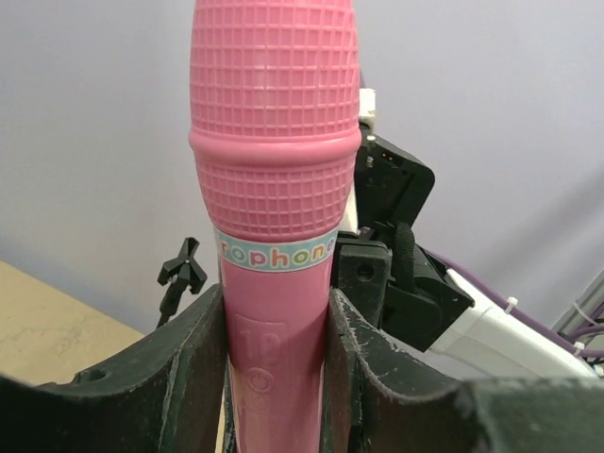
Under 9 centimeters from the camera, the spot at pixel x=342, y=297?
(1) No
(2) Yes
(1)
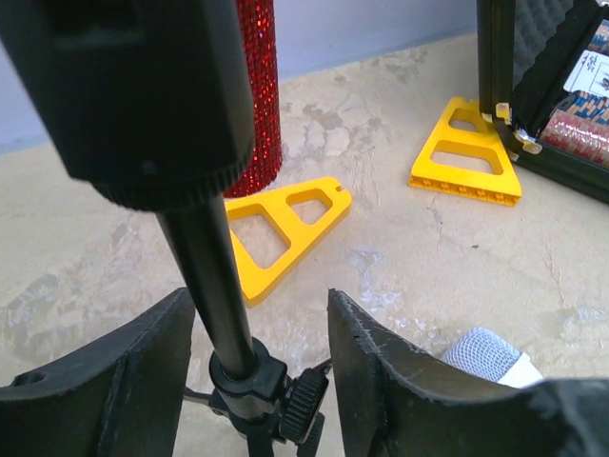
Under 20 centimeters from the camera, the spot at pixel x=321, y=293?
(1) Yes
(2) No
(2)
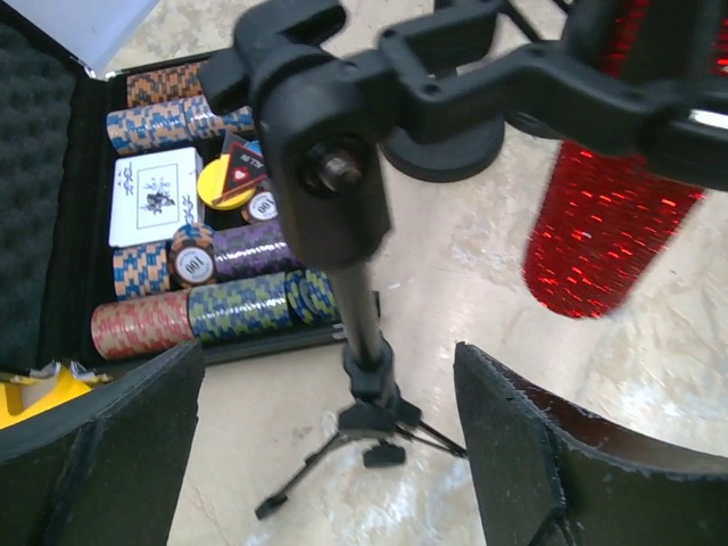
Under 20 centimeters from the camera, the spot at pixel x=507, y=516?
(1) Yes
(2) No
(1)
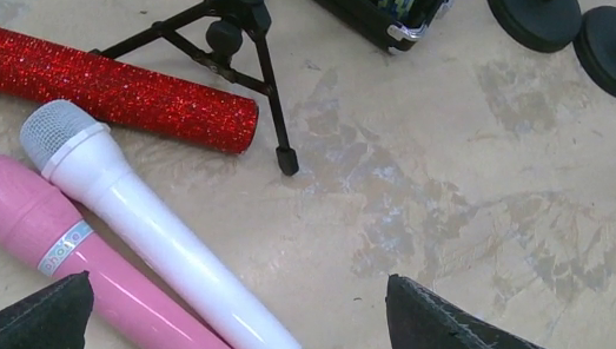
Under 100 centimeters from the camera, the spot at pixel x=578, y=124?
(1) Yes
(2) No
(1)
